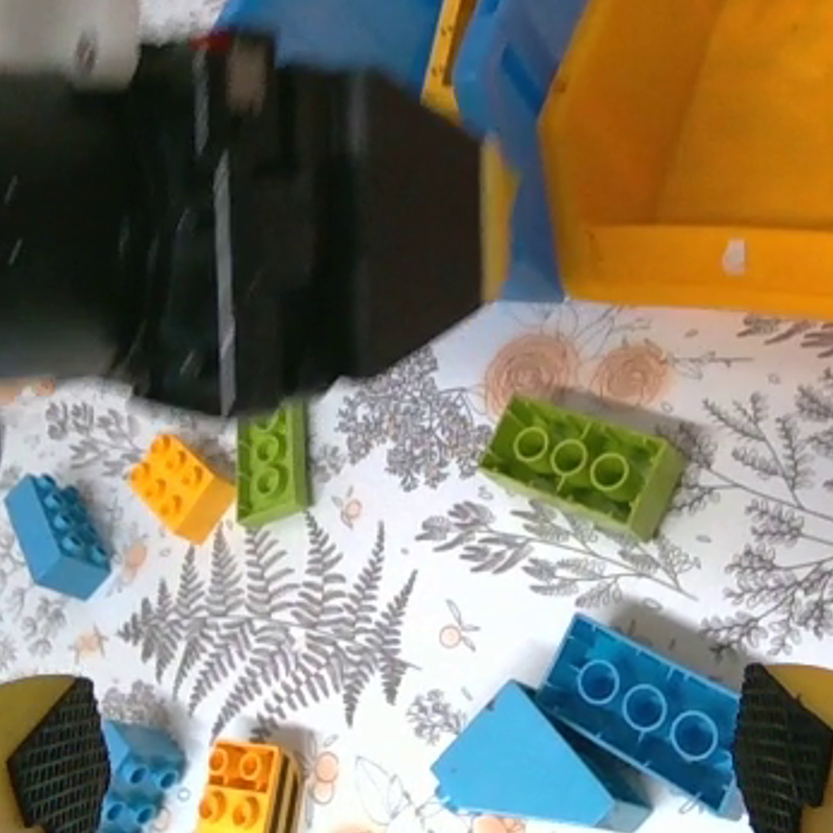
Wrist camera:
Which side edge, right or left, would the yellow container located at (733, 118) leave the frame through if it took the longest horizontal path out?
left
If the blue lego located at (666, 718) shifted slightly left in the frame, would the horizontal distance between the blue lego located at (666, 718) and the blue brick located at (56, 536) shrink?
yes
If the blue brick located at (56, 536) and the blue lego located at (666, 718) were accidentally swapped, on which side of the blue brick located at (56, 536) would the blue lego located at (666, 718) then be, right or left?
left
If the picture stays fixed, which way must the frame move to put the green lego located at (606, 471) in the centre, right or left?
right
